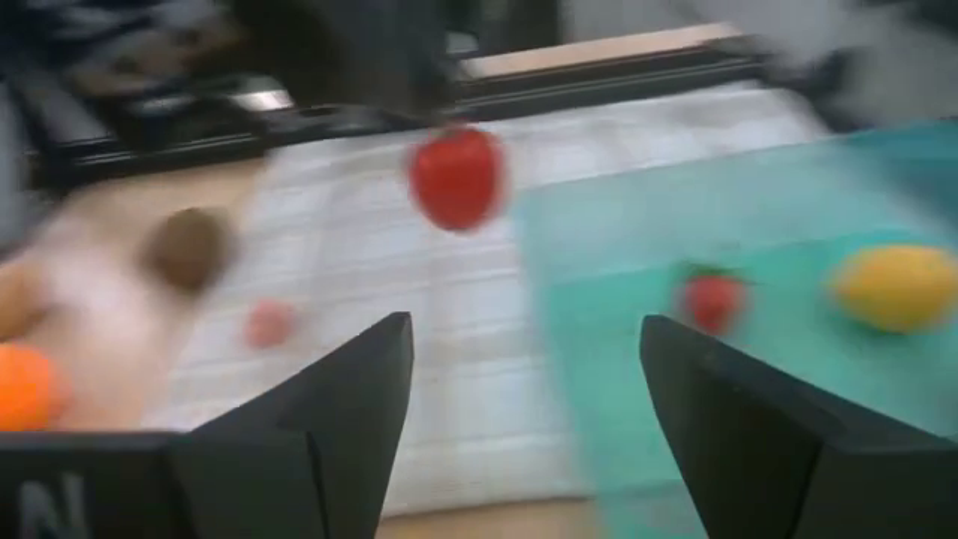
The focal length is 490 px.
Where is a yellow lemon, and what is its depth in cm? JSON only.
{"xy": [895, 279], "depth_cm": 23.1}
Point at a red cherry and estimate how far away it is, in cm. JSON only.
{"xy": [457, 187], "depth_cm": 11.2}
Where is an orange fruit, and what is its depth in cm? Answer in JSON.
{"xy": [32, 397], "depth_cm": 26.9}
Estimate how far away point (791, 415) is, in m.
0.063
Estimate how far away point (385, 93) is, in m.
0.122
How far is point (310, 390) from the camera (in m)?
0.071
